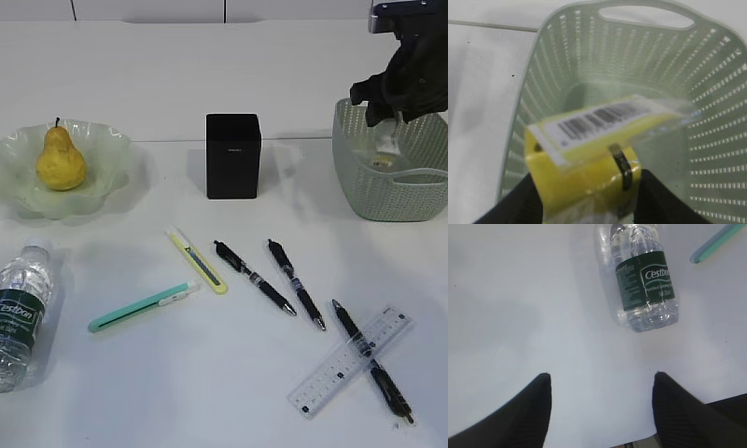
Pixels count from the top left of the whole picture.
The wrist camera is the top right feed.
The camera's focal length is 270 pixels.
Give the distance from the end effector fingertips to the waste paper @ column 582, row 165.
The gap between the jaw tips and the waste paper @ column 582, row 165 is about 2.9 centimetres.
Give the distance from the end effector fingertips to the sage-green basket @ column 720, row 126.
The gap between the jaw tips and the sage-green basket @ column 720, row 126 is about 13.3 centimetres.
